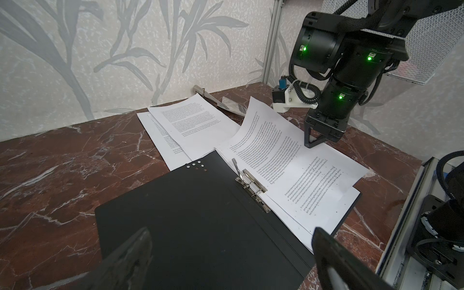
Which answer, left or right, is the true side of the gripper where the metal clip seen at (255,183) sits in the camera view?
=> Right
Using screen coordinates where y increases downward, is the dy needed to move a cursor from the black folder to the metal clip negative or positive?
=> Negative
